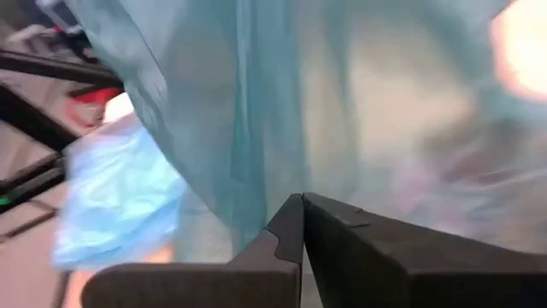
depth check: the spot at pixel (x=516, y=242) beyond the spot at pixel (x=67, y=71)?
No.
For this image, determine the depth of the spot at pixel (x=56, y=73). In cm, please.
Roughly 35.1 cm.
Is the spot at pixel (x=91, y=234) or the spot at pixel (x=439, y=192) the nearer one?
That would be the spot at pixel (x=439, y=192).
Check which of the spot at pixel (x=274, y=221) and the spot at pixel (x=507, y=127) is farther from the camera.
I'd go with the spot at pixel (x=507, y=127).
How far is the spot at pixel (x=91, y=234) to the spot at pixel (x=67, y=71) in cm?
I'd say 21.2 cm.
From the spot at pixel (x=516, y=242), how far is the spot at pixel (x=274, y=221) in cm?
I'd say 23.1 cm.
